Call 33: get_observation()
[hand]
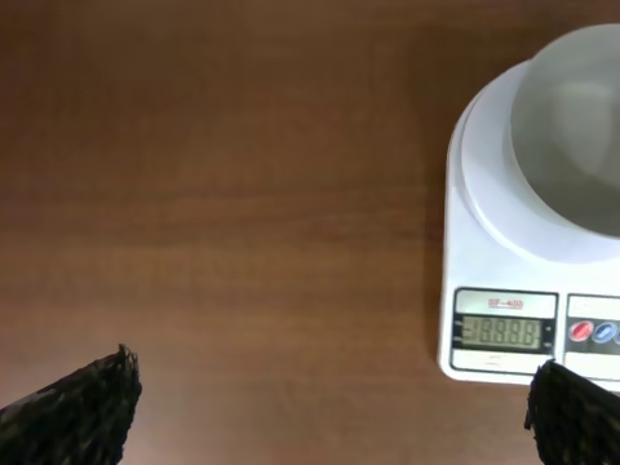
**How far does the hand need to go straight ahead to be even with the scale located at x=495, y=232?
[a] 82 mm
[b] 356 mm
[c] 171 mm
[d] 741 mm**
c

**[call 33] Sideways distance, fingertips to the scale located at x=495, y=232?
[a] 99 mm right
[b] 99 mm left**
a

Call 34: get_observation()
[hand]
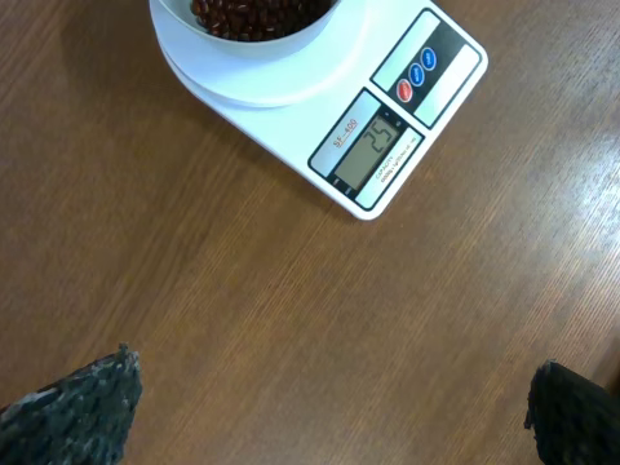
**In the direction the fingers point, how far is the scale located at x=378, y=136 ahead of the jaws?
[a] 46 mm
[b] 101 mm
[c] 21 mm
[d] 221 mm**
d

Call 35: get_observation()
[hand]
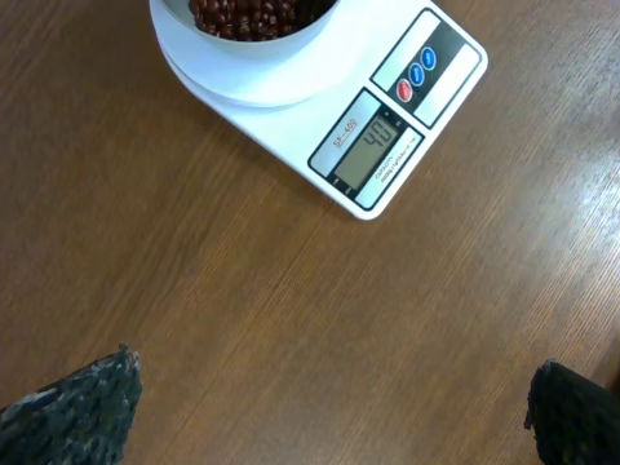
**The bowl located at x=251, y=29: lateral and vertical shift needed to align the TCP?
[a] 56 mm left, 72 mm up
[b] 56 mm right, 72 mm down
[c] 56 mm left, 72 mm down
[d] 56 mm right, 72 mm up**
a

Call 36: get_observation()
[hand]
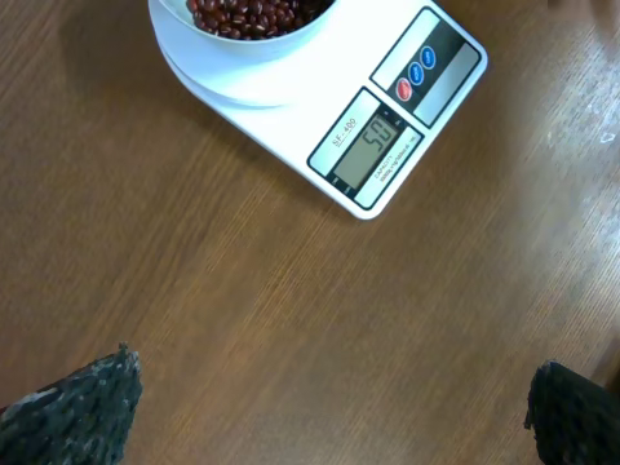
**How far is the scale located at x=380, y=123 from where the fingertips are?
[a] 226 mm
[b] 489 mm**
a

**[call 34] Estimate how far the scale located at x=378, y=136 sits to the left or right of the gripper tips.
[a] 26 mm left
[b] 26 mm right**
b

